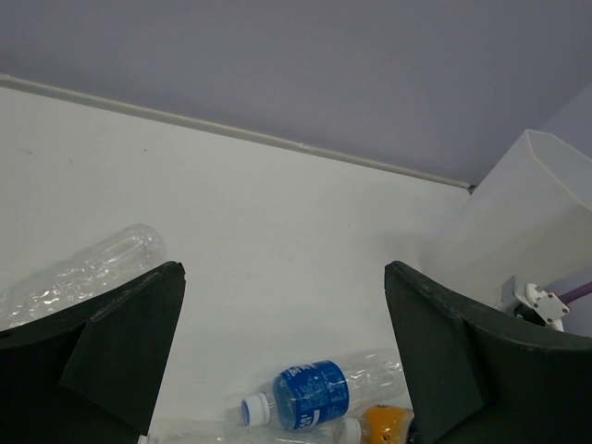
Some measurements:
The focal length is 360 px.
**Question:** What's the straight distance from the blue-labelled bottle at pixel (x=314, y=393) over to the bin at pixel (x=519, y=212)? Use mm.
**Answer:** 376 mm.

**Question:** What's the straight distance from the spot at (x=459, y=359) over to the spot at (x=542, y=141)? Use mm.
**Answer:** 630 mm.

**Question:** What's the straight distance from the spot at (x=88, y=287) over to the spot at (x=295, y=382)? Use mm.
**Answer:** 253 mm.

**Question:** What's the straight distance from the spot at (x=438, y=126) over to the spot at (x=281, y=211)? Use mm.
**Answer:** 463 mm.

**Question:** i need the depth for the spot at (x=88, y=287)
Use mm.
**Answer:** 400 mm.

**Question:** What's the distance from my viewpoint to the blue-labelled bottle at pixel (x=314, y=393)? Use mm.
**Answer:** 389 mm.

**Question:** Estimate how far from the lens the bin at pixel (x=519, y=212) is. Use mm.
**Answer:** 507 mm.

